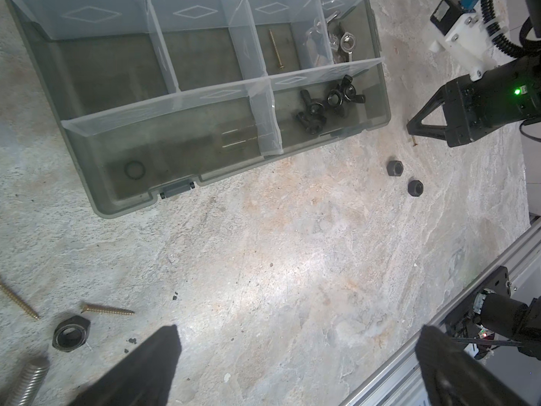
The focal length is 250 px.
Suppose the grey-green organizer case at <175, 98> moved straight down the image without any sideways drift. Would it end up in the left half of the frame?
yes
Drag the brass screw at <88, 308> horizontally toward the nearest side edge of the frame. Which of its sides is at the back, left or right?
right
